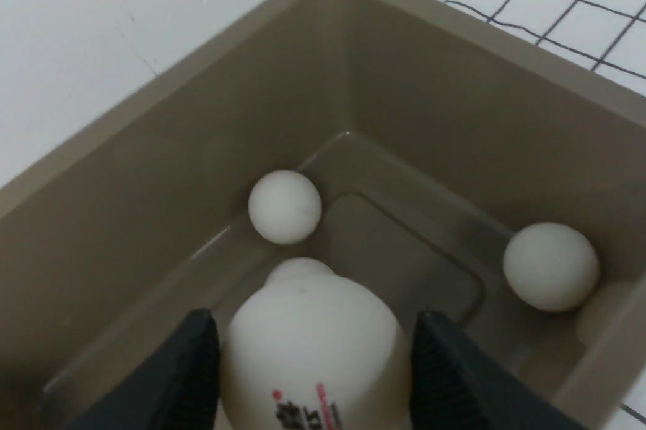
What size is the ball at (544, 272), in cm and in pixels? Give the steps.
True span ~ 4.2 cm
Opposite edges: (520, 297), (582, 235)
Apparent span = sqrt((582 - 520)**2 + (297 - 235)**2) = 88 px
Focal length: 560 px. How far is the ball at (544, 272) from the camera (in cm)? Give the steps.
Distance = focal length * true span / apparent span = 560 * 4.2 / 88 = 26.7 cm
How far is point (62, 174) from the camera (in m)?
0.244
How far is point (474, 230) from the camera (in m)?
0.313
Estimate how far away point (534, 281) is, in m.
0.268
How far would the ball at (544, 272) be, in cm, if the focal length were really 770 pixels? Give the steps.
Distance = focal length * true span / apparent span = 770 * 4.2 / 88 = 36.8 cm
